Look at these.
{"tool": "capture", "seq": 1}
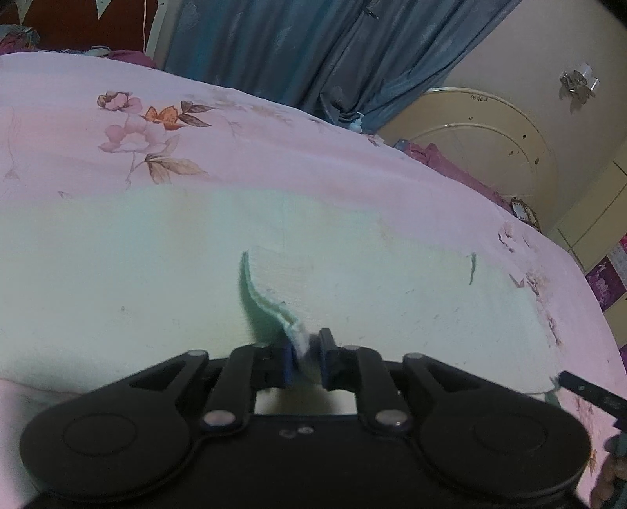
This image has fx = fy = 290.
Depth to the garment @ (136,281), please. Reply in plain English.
139 millimetres, roughly.
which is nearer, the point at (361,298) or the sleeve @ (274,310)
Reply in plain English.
The sleeve @ (274,310), I think.
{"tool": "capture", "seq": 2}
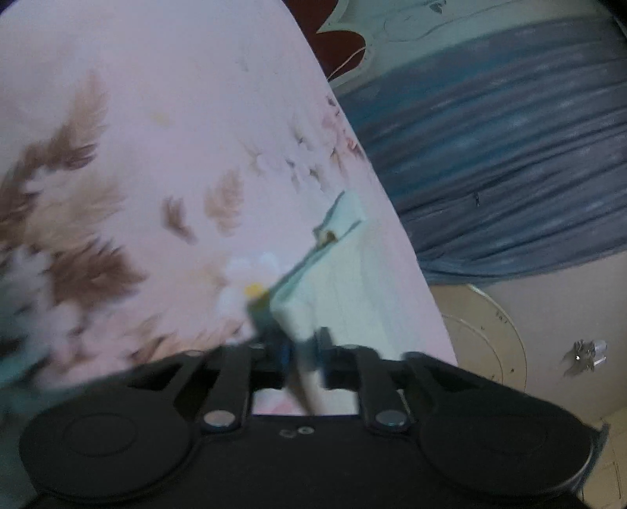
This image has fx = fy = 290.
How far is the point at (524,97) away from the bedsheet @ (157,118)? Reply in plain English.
1792 millimetres
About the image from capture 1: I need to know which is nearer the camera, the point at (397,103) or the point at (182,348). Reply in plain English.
It's the point at (182,348).
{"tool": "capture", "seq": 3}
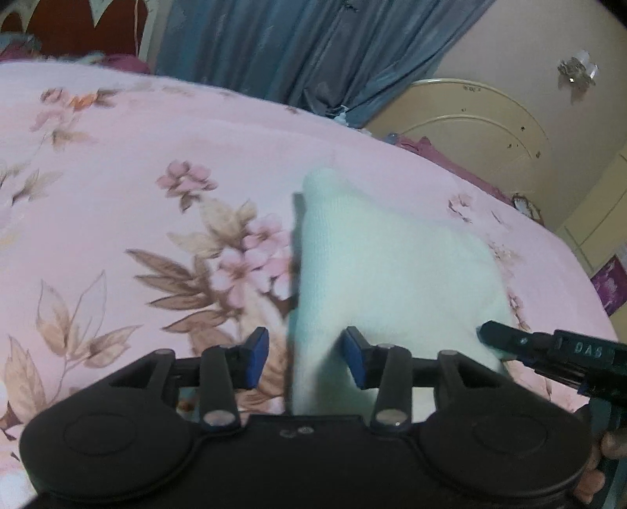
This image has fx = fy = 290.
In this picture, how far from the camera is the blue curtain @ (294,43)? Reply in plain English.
The blue curtain @ (294,43) sits about 1054 millimetres away.
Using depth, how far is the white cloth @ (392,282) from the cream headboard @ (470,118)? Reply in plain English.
roughly 1661 millimetres
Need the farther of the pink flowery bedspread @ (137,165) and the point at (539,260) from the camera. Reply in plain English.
The point at (539,260) is farther.
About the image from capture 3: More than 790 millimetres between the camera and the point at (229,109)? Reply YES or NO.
NO
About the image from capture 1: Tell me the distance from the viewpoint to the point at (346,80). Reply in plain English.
1215 millimetres.
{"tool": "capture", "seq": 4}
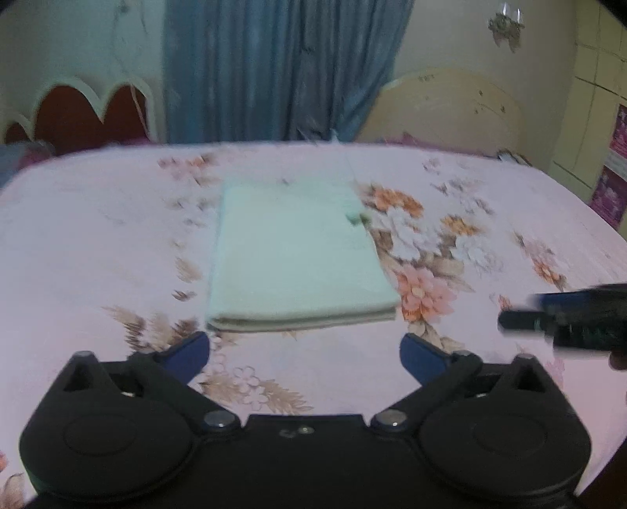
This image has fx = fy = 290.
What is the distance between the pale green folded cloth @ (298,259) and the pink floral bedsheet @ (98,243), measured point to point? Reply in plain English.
Just about 283 millimetres.
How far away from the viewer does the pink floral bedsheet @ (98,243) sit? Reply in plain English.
Approximately 329 millimetres.
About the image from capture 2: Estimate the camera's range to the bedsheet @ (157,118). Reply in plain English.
111 millimetres.
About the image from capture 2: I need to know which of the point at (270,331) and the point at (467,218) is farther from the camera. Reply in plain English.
The point at (467,218).
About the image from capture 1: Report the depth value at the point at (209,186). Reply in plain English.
I'd say 207 millimetres.
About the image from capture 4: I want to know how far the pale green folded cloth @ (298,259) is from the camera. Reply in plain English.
Around 304 millimetres.
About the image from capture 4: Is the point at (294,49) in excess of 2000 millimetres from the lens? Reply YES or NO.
NO
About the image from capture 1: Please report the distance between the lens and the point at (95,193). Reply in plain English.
Approximately 157 millimetres.
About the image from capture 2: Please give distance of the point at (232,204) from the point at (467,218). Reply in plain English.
~1613 millimetres
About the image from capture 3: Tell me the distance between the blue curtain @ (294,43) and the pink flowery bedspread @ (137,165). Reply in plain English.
1258 millimetres or so.
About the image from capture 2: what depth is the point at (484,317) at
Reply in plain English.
Somewhere near 1580 millimetres.
